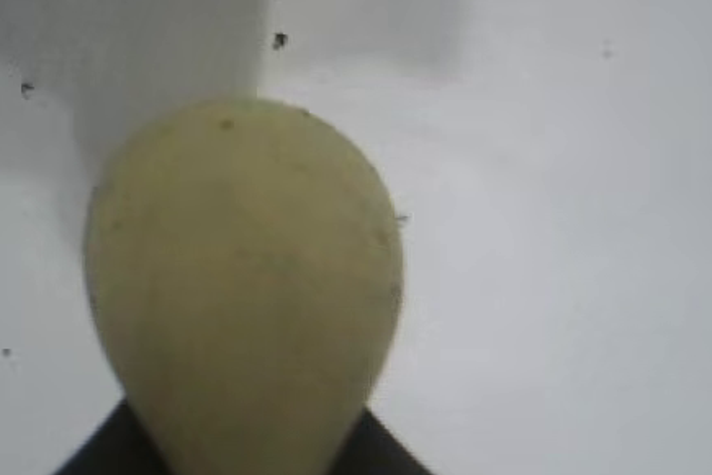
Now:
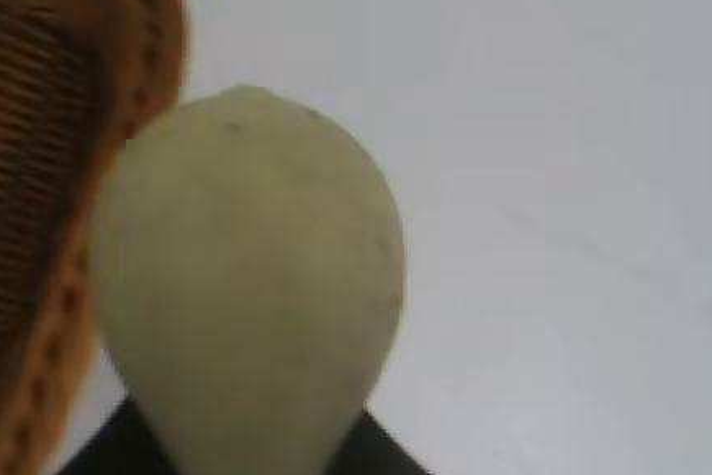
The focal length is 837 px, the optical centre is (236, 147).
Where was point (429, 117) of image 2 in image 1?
out of view
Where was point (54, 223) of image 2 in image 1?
out of view
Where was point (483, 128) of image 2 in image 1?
out of view
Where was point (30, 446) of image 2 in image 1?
out of view
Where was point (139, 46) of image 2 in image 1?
out of view
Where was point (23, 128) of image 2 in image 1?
out of view
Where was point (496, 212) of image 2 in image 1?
out of view
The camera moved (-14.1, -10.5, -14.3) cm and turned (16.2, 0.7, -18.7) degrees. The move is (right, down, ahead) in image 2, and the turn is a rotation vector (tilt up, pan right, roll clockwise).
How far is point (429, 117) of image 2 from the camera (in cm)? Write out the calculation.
In image 1: out of view, so can't triangulate
Depth ≈ 28.9 cm
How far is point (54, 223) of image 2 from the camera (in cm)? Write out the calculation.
In image 1: out of view, so can't triangulate
Depth ≈ 29.4 cm
